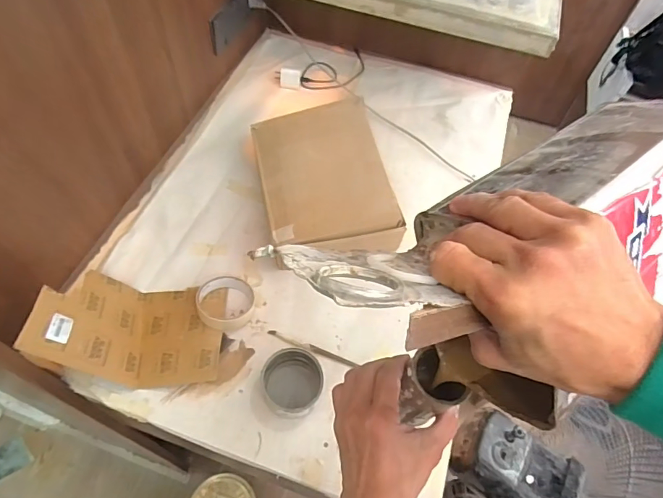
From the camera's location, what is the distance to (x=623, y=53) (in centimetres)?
157.5

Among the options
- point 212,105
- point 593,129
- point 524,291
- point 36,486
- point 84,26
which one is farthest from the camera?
point 36,486

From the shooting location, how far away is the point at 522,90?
1876mm

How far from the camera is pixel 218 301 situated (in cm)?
67.0

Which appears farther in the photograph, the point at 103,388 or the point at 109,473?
the point at 109,473

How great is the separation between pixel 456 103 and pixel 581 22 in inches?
53.35

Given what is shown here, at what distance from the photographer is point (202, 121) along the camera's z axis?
88.2cm

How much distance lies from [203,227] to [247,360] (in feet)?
0.82

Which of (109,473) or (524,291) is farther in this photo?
(109,473)

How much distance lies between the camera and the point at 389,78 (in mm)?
1005

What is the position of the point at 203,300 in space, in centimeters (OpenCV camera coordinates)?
(-19.1, 7.6, 66.0)

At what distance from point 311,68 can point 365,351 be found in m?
0.64

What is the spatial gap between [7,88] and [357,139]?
1.551 feet

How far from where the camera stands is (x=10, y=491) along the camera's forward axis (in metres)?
1.23

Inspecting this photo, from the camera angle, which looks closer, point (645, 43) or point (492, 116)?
point (492, 116)

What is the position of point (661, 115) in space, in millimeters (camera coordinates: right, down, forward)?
(251, -101, 335)

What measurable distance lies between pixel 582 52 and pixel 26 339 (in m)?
2.24

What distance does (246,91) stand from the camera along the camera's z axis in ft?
3.09

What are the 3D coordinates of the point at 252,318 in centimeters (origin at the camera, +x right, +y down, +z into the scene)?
(-12.0, 10.5, 67.2)

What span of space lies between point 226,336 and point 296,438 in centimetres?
17.4

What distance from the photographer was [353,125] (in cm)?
74.3

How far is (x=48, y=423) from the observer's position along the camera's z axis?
1.30 metres

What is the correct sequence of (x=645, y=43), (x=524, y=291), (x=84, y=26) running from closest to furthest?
(x=524, y=291)
(x=84, y=26)
(x=645, y=43)
